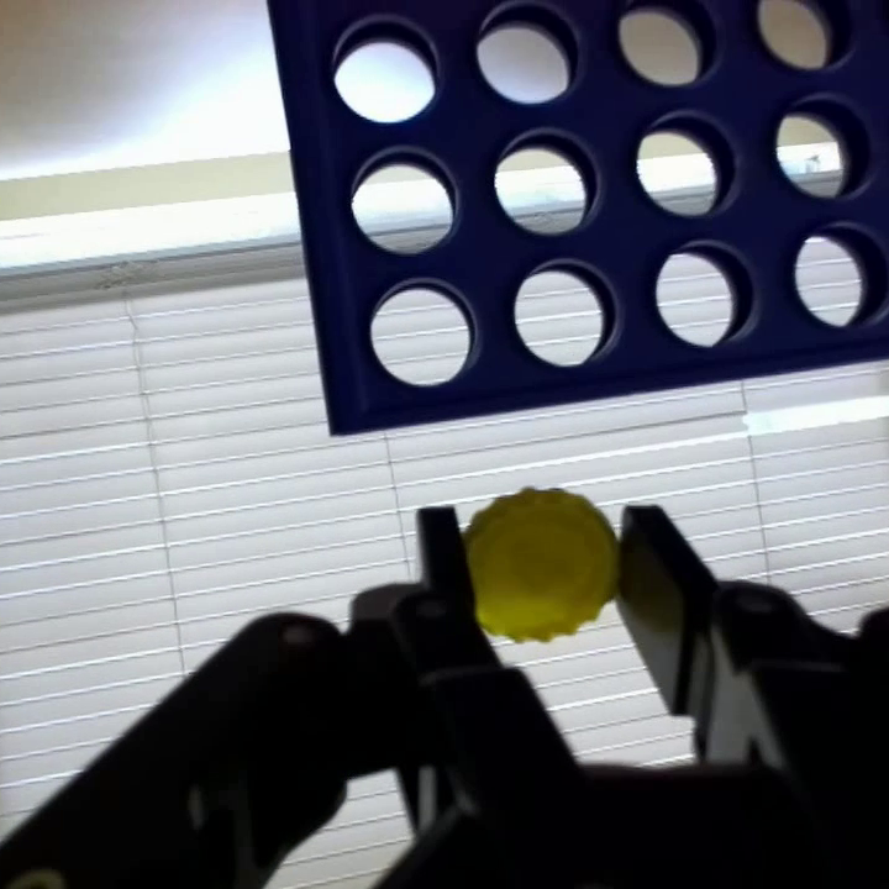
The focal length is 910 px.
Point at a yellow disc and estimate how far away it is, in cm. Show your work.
Pixel: (538, 538)
Opposite edges: (540, 490), (540, 640)
Size in pixels = 640 − 490 = 150 px
True size ≈ 2.7 cm
Distance = focal length × true size / size in pixels = 910 × 2.7 / 150 = 16.4 cm
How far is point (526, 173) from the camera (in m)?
0.79
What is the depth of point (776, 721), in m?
0.09
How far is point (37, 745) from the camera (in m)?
0.71
